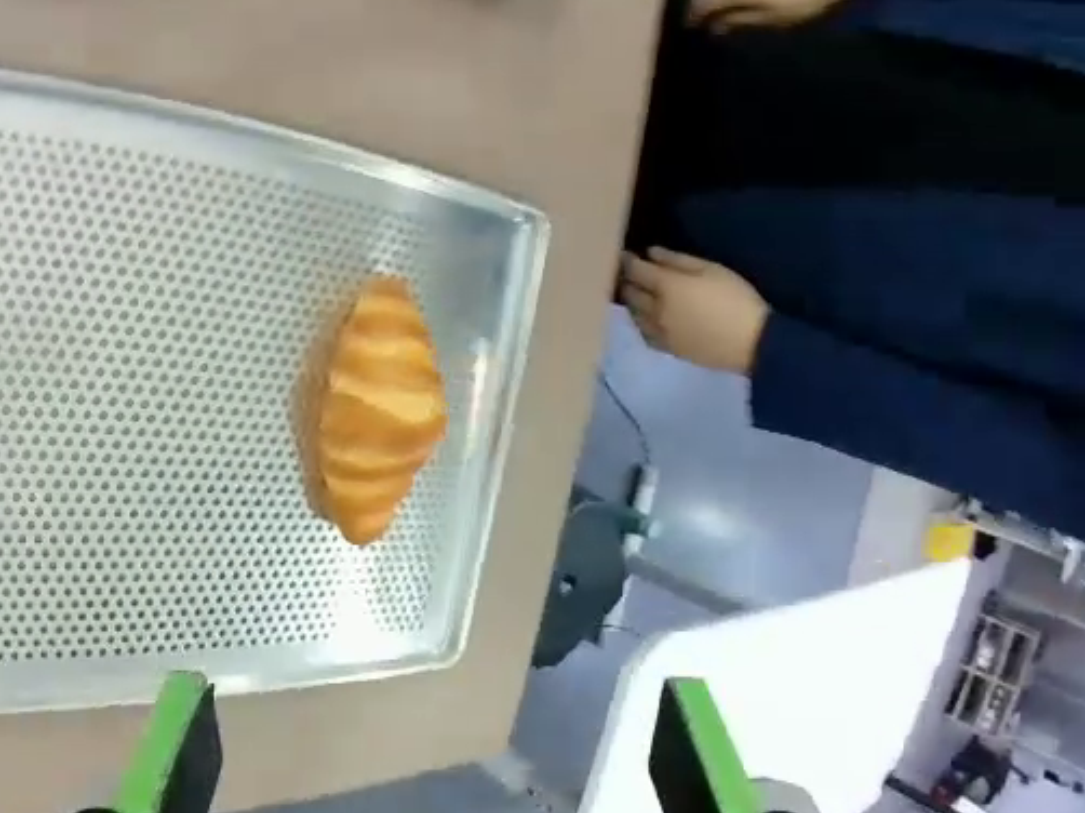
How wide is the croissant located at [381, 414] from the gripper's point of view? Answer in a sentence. Measured across, the croissant located at [381, 414] comes to 6.6 centimeters.
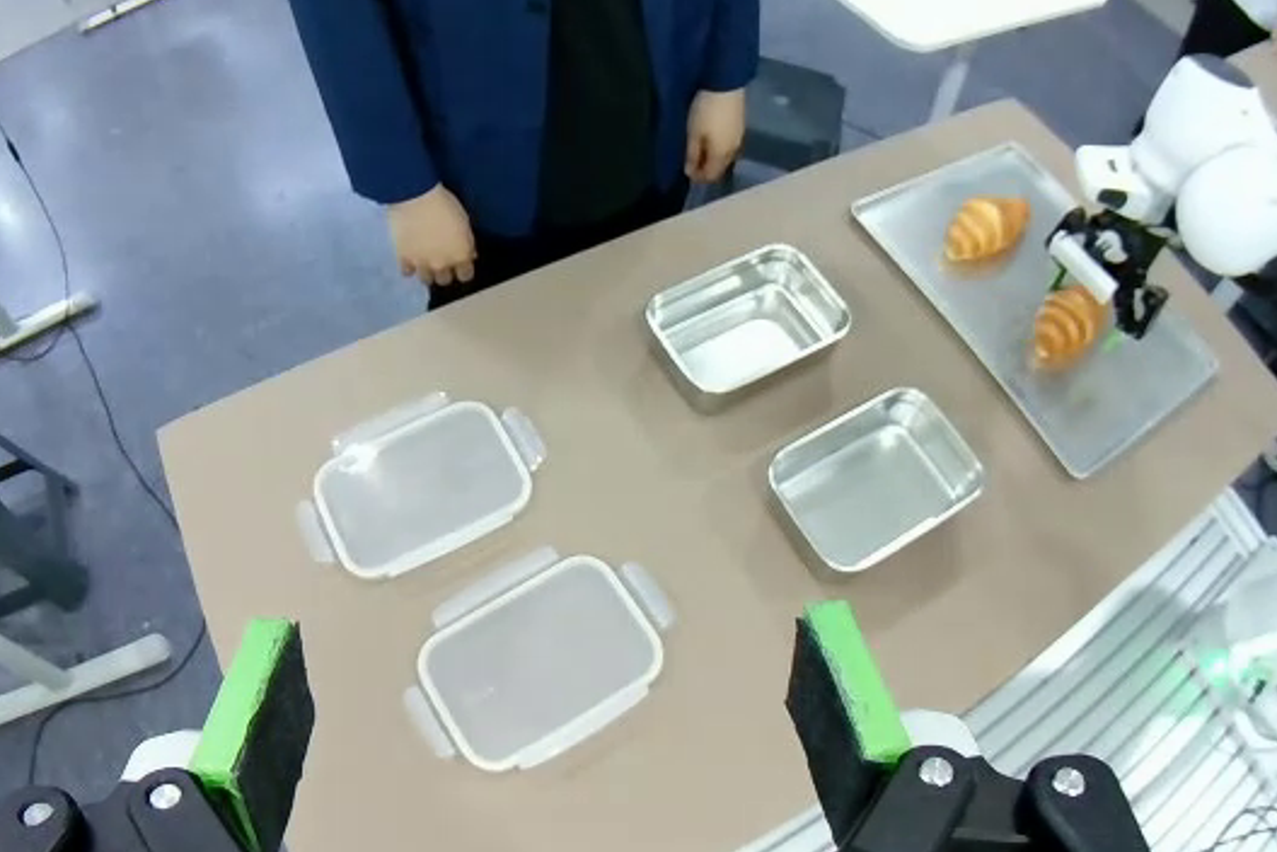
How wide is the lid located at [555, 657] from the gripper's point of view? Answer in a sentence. Measured across, the lid located at [555, 657] comes to 19.4 centimeters.
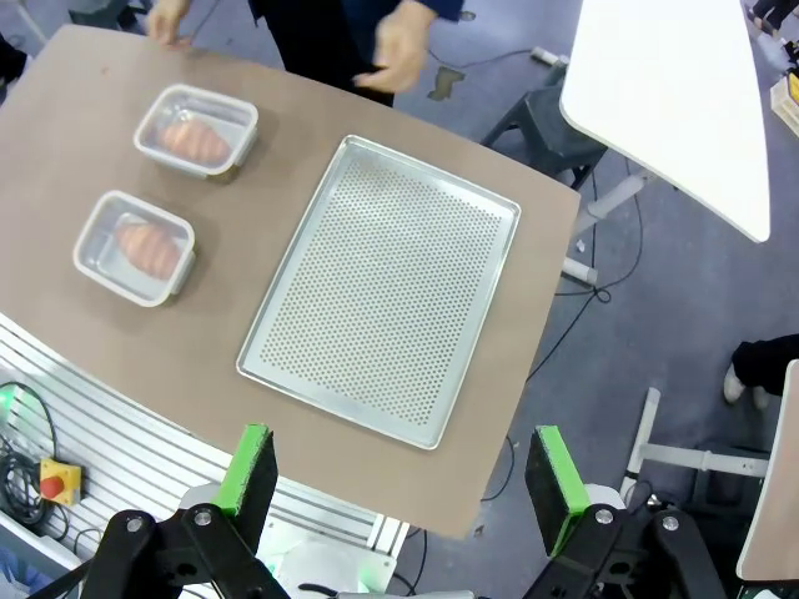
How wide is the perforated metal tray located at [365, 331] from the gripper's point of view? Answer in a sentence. Measured across, the perforated metal tray located at [365, 331] comes to 30.3 centimeters.
